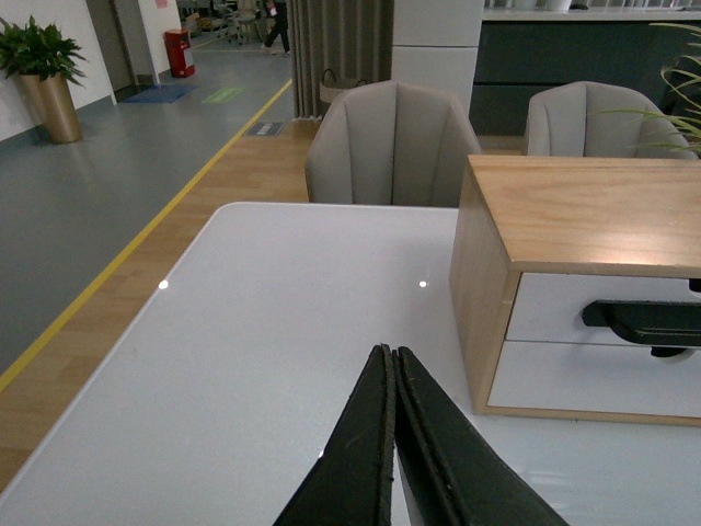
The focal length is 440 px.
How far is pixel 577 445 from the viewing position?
1.502 ft

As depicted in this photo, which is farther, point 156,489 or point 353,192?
point 353,192

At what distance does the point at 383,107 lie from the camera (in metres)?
1.113

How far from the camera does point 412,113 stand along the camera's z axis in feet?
3.630

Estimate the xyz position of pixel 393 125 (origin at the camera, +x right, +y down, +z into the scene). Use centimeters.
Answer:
(11.3, -37.3, 113.4)

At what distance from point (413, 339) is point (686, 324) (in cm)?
31.1

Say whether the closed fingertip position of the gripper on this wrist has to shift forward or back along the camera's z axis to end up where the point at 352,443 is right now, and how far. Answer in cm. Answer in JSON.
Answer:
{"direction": "back", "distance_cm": 3.3}

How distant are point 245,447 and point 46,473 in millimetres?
200

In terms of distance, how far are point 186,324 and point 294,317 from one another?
6.08 inches

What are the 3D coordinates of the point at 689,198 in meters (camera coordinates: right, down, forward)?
(0.368, -0.076, 0.470)

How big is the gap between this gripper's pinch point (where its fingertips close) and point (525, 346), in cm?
35.4

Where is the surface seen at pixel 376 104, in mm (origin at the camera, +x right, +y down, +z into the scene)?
(66, -417, 1106)

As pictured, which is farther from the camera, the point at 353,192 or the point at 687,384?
the point at 353,192

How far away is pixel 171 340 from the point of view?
603 mm

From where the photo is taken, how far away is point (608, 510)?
1.336ft

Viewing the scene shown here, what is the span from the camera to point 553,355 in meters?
0.417

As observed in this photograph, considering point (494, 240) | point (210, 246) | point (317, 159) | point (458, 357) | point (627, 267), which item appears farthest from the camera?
point (317, 159)

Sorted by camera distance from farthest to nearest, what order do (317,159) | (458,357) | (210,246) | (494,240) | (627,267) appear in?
1. (317,159)
2. (210,246)
3. (458,357)
4. (494,240)
5. (627,267)

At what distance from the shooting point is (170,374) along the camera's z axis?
1.811ft

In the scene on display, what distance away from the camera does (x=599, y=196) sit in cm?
47.1

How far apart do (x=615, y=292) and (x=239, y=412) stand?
1.336ft

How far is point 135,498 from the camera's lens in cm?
42.1

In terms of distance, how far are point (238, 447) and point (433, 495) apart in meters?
0.449

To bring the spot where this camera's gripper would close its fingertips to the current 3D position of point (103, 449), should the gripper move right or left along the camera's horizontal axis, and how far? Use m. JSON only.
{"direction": "left", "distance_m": 0.273}

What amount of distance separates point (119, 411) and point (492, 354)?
422mm

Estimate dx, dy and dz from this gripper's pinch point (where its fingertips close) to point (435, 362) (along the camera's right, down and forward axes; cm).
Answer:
(10.1, 9.8, 46.2)

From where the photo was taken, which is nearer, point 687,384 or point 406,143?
point 687,384
